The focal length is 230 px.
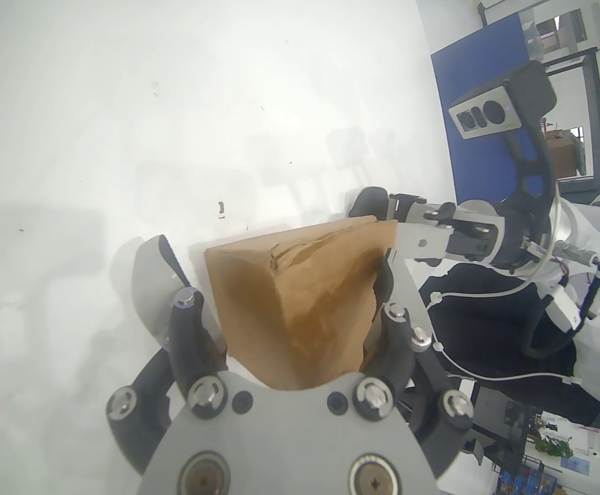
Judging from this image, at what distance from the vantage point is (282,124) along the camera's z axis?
190mm

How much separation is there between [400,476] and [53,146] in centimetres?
18.3

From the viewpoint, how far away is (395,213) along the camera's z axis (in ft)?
0.757

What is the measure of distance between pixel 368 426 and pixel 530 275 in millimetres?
227

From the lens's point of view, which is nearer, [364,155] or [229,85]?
[229,85]

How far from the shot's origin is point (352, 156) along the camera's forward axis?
0.250m

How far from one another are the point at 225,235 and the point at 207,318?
0.079 metres

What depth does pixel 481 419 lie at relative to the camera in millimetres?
1274

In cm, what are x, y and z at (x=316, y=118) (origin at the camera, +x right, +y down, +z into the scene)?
(2.4, -12.6, 21.6)

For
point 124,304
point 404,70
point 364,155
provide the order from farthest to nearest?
point 404,70
point 364,155
point 124,304

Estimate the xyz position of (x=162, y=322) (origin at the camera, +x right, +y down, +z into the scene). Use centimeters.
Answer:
(-4.7, 2.7, 8.0)

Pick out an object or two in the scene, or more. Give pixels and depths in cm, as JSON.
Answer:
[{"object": "carton", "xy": [303, 290], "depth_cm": 9.3}]

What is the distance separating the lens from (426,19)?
2.141m

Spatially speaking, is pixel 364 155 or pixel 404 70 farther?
pixel 404 70

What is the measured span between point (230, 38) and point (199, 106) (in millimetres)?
66

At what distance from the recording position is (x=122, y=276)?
12.1 centimetres

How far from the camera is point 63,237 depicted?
10.6cm

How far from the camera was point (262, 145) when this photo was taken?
0.178 m
